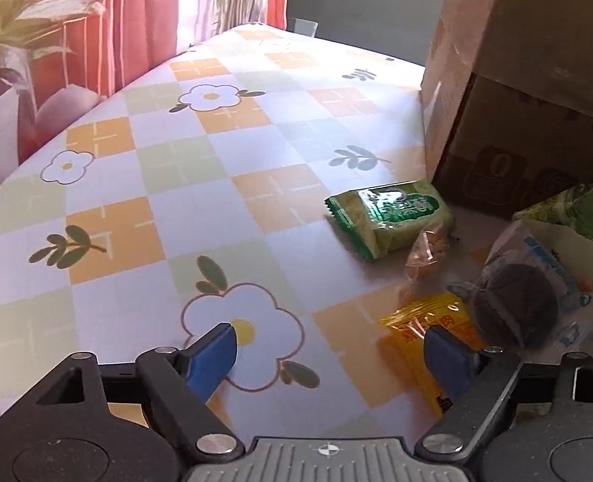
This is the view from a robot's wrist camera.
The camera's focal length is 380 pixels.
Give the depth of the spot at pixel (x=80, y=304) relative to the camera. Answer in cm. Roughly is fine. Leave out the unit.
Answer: 17
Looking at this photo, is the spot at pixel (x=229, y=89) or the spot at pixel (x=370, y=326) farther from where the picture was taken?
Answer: spot at pixel (x=229, y=89)
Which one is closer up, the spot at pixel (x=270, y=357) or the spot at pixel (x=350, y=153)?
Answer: spot at pixel (x=270, y=357)
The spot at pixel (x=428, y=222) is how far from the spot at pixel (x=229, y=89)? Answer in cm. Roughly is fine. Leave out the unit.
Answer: 23
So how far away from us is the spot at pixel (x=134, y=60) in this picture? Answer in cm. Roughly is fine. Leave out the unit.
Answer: 38
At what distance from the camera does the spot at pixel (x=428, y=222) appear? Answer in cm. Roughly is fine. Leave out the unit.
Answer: 21
